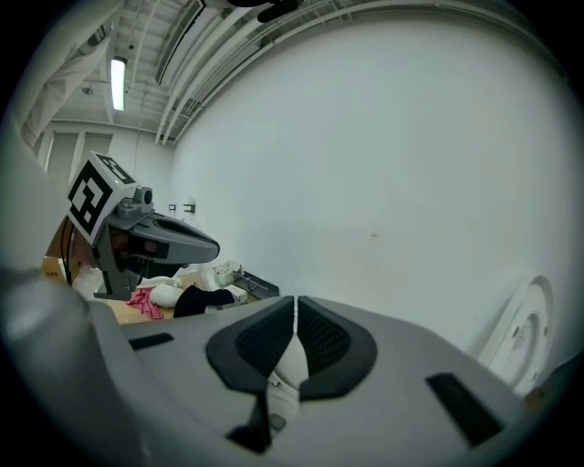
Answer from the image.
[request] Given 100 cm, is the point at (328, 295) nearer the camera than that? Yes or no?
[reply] Yes.
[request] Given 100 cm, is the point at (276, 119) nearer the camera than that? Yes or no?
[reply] Yes.
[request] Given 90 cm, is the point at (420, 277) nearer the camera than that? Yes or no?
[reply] Yes.
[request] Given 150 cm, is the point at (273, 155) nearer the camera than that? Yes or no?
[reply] Yes.
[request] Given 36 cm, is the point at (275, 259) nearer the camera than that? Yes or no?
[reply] No.
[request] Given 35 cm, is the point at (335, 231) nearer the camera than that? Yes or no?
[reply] No.
